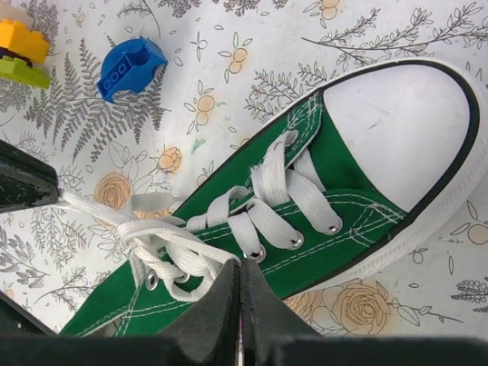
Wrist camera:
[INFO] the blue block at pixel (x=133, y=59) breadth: 0.052 meters
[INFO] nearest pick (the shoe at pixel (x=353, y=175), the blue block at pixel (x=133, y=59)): the shoe
